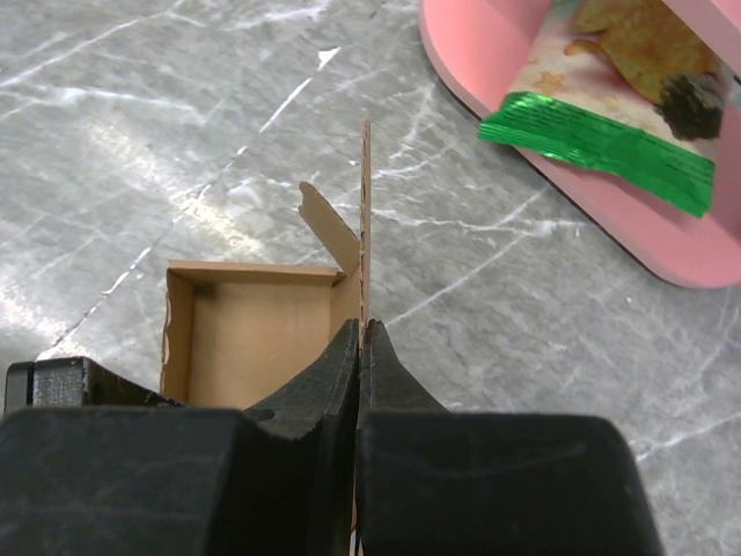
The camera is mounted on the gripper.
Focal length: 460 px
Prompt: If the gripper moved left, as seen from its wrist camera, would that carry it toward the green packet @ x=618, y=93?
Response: no

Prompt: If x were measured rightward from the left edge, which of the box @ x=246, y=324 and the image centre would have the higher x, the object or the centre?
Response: the centre

